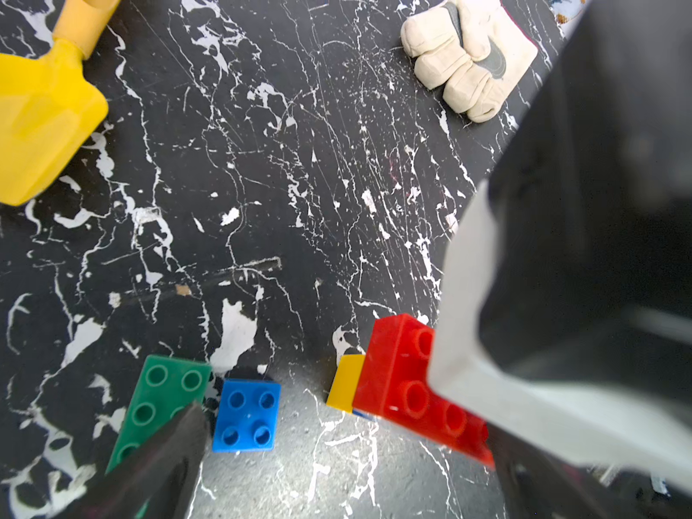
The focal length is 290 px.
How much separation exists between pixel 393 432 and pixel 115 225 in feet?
0.719

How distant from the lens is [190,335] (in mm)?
171

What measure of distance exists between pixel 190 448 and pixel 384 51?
0.341 m

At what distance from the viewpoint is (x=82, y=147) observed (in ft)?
0.560

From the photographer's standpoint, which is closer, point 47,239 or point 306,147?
point 47,239

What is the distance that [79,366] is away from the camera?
14.9 centimetres

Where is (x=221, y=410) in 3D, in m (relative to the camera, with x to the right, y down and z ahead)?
(-0.065, 0.073, 0.153)

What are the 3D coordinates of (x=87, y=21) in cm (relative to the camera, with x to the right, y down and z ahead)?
(-15.6, -13.5, 17.3)

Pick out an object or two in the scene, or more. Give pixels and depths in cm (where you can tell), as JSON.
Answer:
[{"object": "table", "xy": [257, 179], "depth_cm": 21.0}, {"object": "red brick", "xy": [405, 381]}, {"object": "shovel", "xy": [10, 121], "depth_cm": 15.4}, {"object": "green brick", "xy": [158, 395], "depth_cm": 14.2}]

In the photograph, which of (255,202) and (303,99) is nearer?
(255,202)

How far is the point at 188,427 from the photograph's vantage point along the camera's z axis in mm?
88

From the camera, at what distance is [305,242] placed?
0.700 ft

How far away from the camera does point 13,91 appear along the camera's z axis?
0.158 m

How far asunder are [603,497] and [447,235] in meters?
0.226

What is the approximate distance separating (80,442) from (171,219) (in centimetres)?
11.5

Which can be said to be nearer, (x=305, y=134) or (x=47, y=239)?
(x=47, y=239)

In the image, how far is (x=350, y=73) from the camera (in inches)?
10.63

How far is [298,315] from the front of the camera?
200mm
